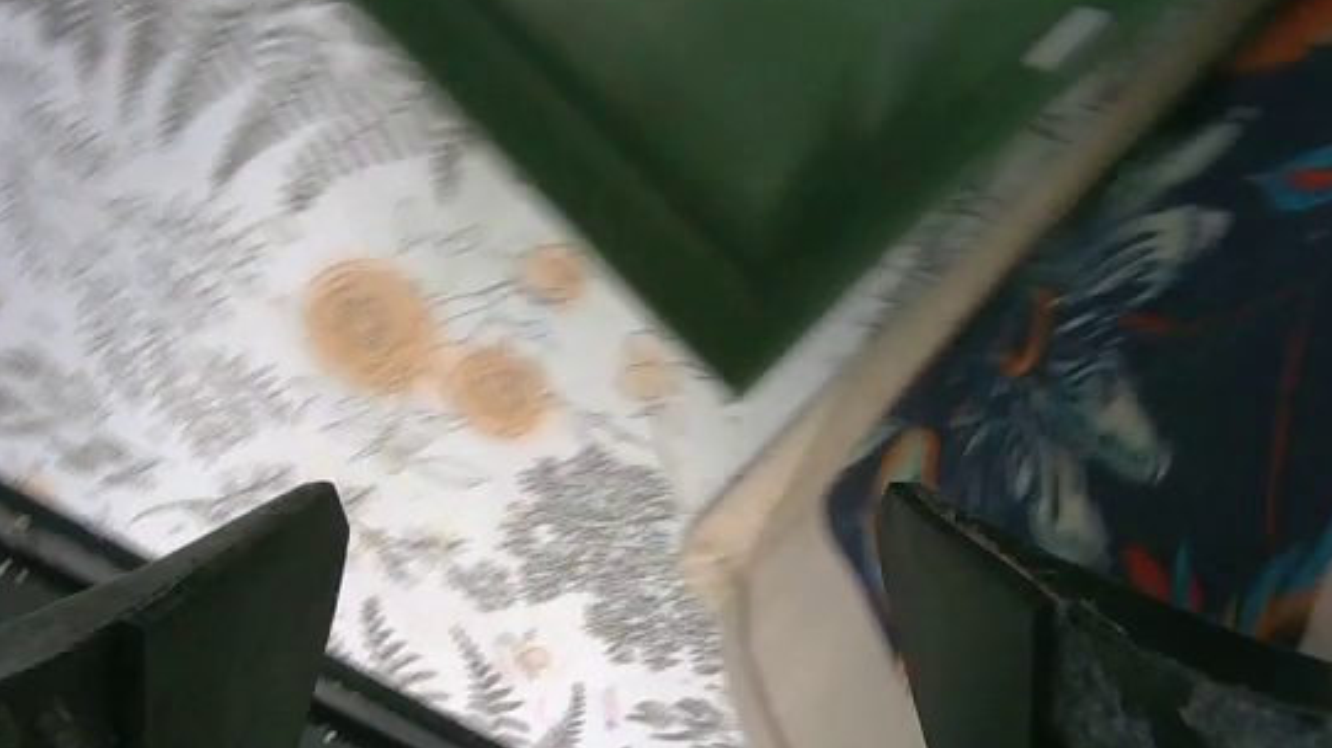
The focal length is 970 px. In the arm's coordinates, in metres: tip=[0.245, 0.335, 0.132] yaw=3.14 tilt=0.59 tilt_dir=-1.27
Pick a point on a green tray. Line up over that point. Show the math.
Green tray: pixel (803, 8)
Where the gripper would land: (696, 330)
Error right in the image ≈ 0.025 m
Error up in the image ≈ 0.079 m
Image right, in the arm's axes = (cos(yaw), sin(yaw)) = (cos(3.14), sin(3.14)) = (-1.000, 0.002)
Image up, in the arm's axes = (-sin(yaw), cos(yaw)) = (-0.002, -1.000)
Move = error right × image right + error up × image up = 0.025 × (-1.000, 0.002) + 0.079 × (-0.002, -1.000) = (-0.025, -0.079) m
Goal = tip + move = (0.245, 0.335) + (-0.025, -0.079) = (0.220, 0.256) m
Length of the move = √((-0.025)² + (-0.079)²) = 0.083 m
Lined up already (within 0.02 m)? 0.083 ≥ 0.02, so no
